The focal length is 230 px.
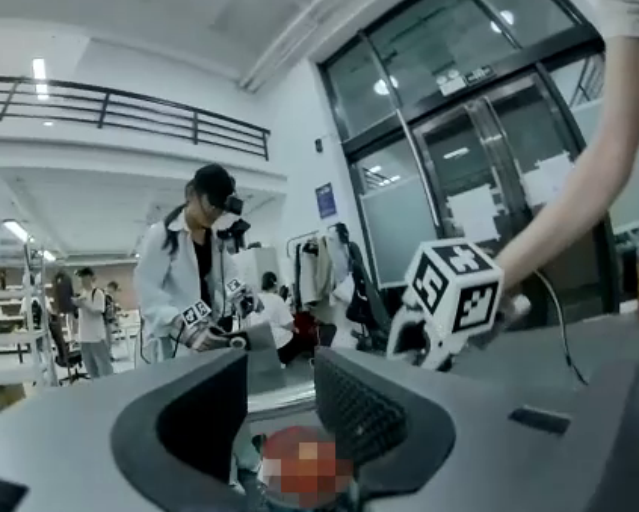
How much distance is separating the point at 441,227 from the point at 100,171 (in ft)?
12.624

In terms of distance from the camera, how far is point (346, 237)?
9.067 feet

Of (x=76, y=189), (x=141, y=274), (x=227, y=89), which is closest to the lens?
(x=141, y=274)

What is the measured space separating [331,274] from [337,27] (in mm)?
3822

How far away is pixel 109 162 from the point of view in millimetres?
1742

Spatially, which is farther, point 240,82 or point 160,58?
point 240,82

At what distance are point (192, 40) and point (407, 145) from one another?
4.107 m

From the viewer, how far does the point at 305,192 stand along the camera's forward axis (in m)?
3.380

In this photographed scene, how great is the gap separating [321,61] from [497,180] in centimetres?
347.6

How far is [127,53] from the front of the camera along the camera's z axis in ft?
6.532

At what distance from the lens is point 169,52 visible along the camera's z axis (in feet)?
8.074

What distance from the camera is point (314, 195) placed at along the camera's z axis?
10.764ft

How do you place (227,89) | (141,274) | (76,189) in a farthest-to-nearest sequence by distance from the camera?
1. (227,89)
2. (76,189)
3. (141,274)

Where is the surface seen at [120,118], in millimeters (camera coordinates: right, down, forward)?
(-2491, -1741, 1953)

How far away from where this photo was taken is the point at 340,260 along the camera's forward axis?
2.719m

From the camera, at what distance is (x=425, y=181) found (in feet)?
8.297

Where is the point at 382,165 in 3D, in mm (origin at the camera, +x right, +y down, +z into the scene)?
(903, -1242, 3034)

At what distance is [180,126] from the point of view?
8.476 feet

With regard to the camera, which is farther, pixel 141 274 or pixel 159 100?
pixel 159 100

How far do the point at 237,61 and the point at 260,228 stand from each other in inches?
133.37

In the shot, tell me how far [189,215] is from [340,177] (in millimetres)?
2510

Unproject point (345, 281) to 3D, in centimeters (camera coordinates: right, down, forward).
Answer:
(29.8, 29.7, 266.3)
